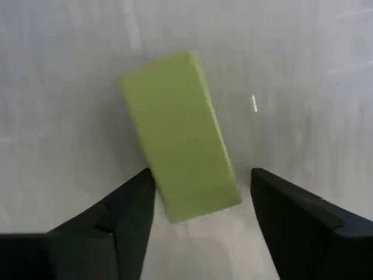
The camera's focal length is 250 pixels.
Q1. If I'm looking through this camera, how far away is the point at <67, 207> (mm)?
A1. Looks like 114 millimetres.

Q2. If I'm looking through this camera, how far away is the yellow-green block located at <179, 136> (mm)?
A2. Looks like 93 millimetres.

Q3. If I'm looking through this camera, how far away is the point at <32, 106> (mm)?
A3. Looks like 105 millimetres.

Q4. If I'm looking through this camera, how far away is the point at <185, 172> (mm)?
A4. Looks like 96 millimetres.

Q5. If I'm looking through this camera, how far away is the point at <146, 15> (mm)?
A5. Looks like 97 millimetres.

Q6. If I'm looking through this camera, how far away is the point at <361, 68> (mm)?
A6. Looks like 99 millimetres.

